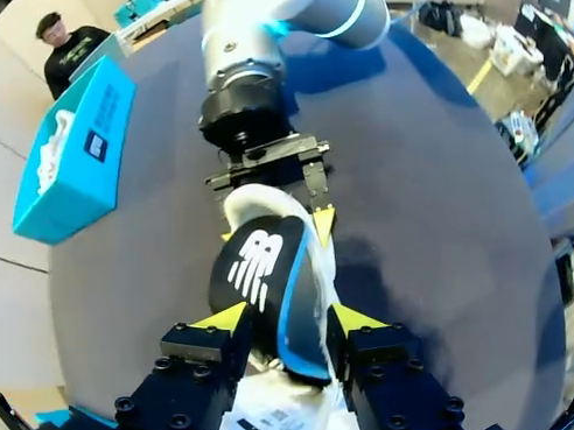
camera depth of the insole at (271, 276) = 5 inches
how much farther pixel (292, 61) is than pixel (403, 89) = 3 inches
measured depth of pixel (195, 154) = 14 inches
front-most of pixel (135, 103), pixel (372, 209) = pixel (372, 209)
lens-to-pixel (130, 283) distance = 13 inches
pixel (182, 328) z distance from camera = 3 inches
